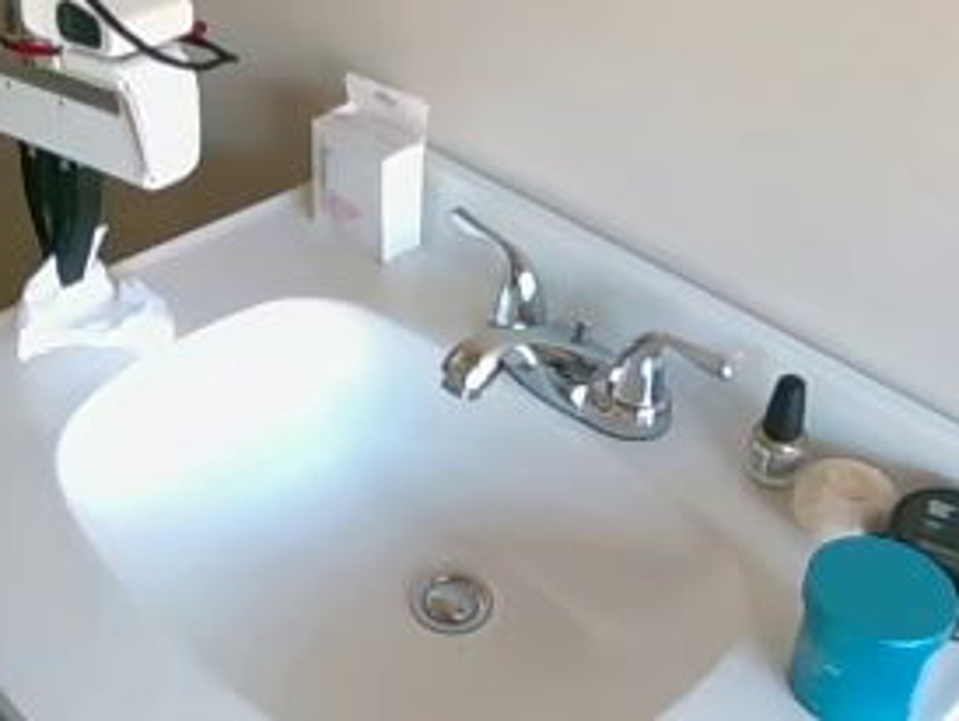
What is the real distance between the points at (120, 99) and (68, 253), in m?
0.135
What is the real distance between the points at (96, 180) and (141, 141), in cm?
9.2
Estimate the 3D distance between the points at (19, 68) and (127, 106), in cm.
9.6
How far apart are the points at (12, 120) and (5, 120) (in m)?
0.007
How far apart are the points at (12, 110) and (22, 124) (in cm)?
1.1
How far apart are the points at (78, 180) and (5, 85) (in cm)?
7.1
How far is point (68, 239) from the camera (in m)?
0.852
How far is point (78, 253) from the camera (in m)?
0.864
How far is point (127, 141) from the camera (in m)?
0.774
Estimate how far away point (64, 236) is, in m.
0.853
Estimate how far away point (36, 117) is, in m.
0.814
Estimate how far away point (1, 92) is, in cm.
82.6
